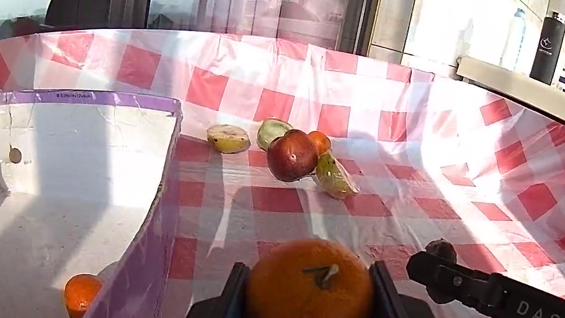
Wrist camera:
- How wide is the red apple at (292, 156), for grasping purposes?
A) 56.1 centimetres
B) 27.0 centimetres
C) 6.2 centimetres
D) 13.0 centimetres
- C)
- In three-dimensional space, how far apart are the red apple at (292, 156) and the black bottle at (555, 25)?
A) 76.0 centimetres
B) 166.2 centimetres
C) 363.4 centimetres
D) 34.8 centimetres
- A)
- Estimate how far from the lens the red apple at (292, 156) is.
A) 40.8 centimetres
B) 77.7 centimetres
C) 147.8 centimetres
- A)
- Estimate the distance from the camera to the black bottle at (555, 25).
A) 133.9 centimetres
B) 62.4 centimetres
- B)
